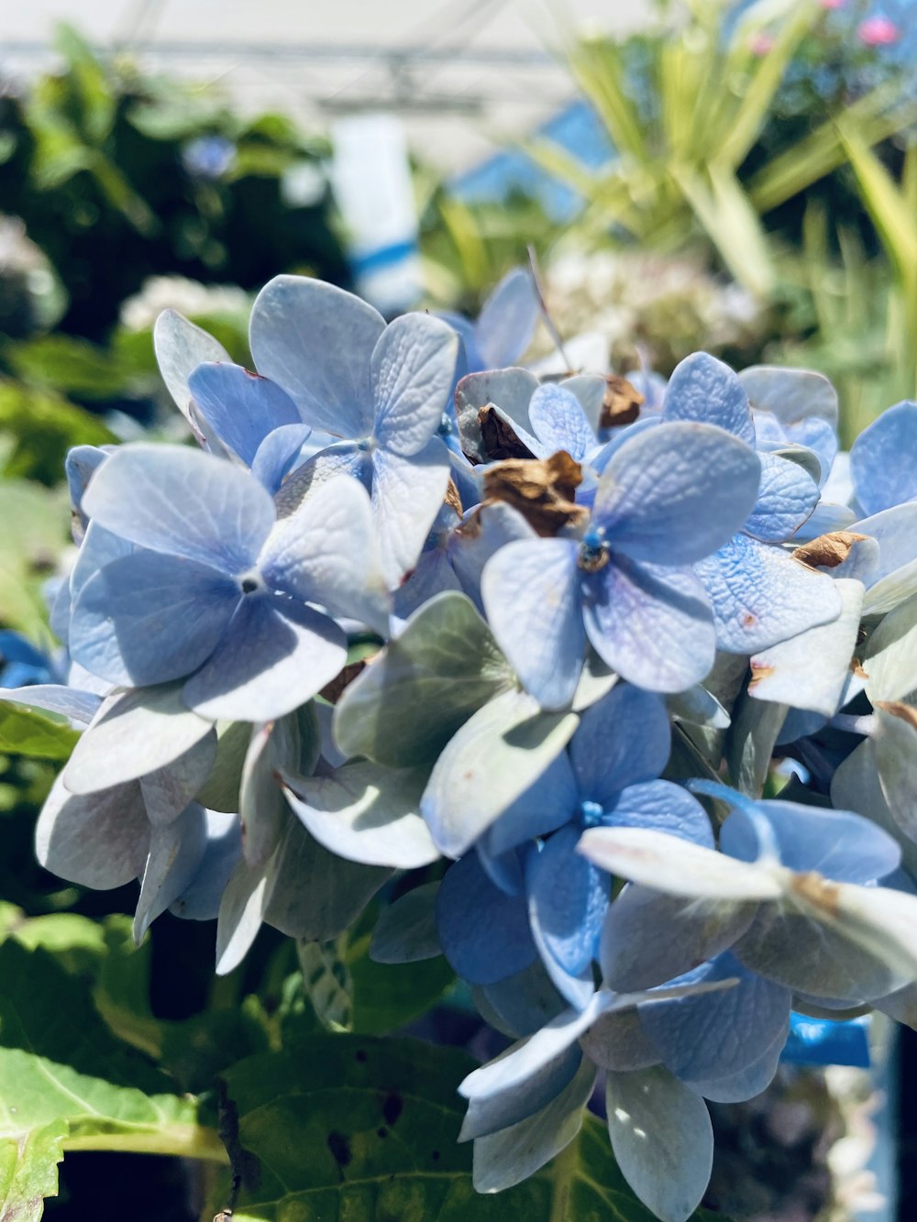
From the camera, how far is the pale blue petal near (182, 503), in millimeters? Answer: 168 millimeters
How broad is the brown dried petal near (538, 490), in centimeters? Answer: 0.9 centimeters
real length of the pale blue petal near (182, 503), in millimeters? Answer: 20 millimeters
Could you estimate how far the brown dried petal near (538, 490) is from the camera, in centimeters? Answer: 17.2 centimeters
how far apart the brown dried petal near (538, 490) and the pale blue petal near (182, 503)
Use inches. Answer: 1.6 inches
